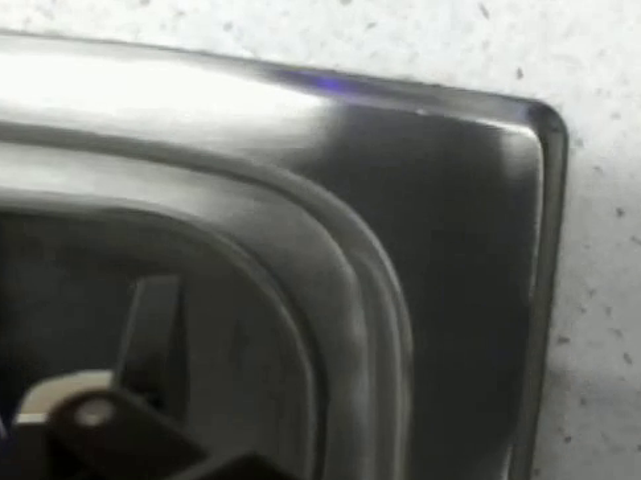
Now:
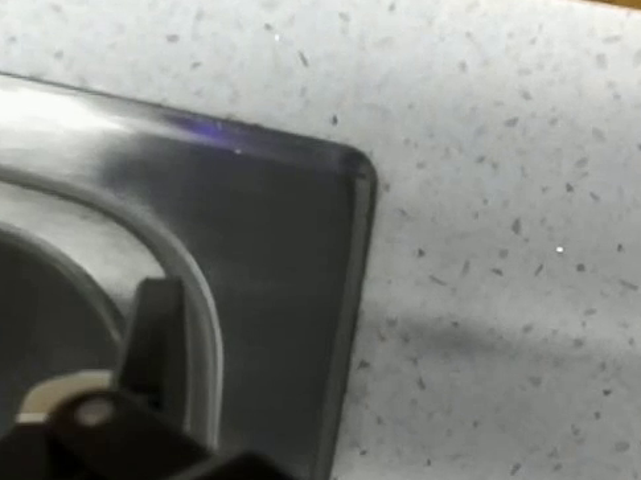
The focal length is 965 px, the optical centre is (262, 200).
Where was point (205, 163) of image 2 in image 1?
[385, 127]
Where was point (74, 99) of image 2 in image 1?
[245, 71]
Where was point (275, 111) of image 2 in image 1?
[456, 69]
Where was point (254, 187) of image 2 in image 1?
[439, 150]
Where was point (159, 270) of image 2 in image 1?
[338, 249]
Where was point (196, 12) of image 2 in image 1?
out of view
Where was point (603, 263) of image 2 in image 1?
out of view
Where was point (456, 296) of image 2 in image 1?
out of view
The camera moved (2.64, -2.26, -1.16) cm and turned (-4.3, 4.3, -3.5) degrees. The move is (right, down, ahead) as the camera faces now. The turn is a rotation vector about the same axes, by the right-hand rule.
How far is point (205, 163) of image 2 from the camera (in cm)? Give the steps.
In image 1: (385, 127)
Lens distortion: small
Corrected for the turn = (385, 127) rotated by (4.3, -4.3, 3.5) degrees = (319, 60)
Disparity in x = 319 − 205 = 114 px
Pixels from centre = 319 − 262 = 57 px
Depth = (focal length × move right − pixels from centre × move ahead) / disparity = (965 × 2.64 − 57 × (-1.16)) / 114 = (2547.6 − (-66.12)) / 114 = 2613.72 / 114 = 22.9 cm
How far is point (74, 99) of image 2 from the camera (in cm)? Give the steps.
In image 1: (245, 71)
Lens distortion: small
Corrected for the turn = (245, 71) rotated by (4.3, -4.3, 3.5) degrees = (182, -7)
Disparity in x = 182 − 74 = 108 px
Pixels from centre = 182 − 262 = -80 px
Depth = (focal length × move right − pixels from centre × move ahead) / disparity = (965 × 2.64 − (-80) × (-1.16)) / 108 = (2547.6 − 92.8) / 108 = 2454.8 / 108 = 22.7 cm
